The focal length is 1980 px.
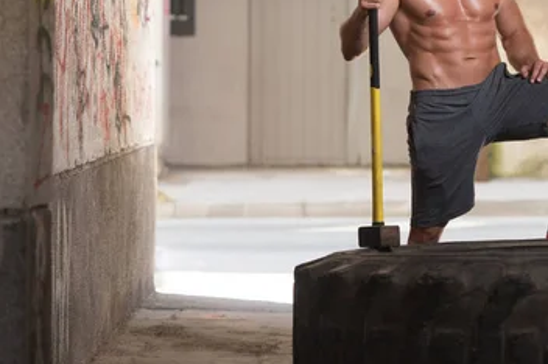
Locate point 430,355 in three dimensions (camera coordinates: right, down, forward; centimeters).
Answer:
(44, 49, 557)

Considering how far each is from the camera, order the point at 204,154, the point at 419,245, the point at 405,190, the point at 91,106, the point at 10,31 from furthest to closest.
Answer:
the point at 204,154
the point at 405,190
the point at 91,106
the point at 419,245
the point at 10,31

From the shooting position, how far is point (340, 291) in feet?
19.0

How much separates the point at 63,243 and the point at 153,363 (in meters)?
1.13

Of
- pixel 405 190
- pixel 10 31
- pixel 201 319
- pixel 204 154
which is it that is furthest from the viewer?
pixel 204 154

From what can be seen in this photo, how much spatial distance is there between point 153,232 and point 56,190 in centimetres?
420

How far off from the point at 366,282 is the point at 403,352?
0.82 feet

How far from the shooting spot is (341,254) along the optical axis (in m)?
6.19

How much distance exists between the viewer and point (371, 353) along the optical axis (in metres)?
5.69

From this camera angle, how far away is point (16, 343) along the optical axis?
4696 millimetres

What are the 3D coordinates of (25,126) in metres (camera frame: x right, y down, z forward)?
(-0.60, -0.13, 4.77)

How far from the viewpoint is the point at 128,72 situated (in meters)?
9.32

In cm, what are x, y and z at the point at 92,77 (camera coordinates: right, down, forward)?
(-71, -41, 775)

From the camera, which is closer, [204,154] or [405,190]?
[405,190]

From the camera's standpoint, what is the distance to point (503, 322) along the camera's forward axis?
18.1ft

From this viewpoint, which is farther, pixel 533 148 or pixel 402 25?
pixel 533 148

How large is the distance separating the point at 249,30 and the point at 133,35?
14.9 meters

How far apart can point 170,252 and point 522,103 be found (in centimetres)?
650

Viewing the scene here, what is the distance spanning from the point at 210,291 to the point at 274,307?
89 cm

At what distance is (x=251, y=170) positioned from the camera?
23.9 metres

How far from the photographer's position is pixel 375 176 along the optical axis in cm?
678

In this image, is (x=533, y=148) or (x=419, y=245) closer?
(x=419, y=245)

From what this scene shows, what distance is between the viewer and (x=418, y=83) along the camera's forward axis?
7544 mm
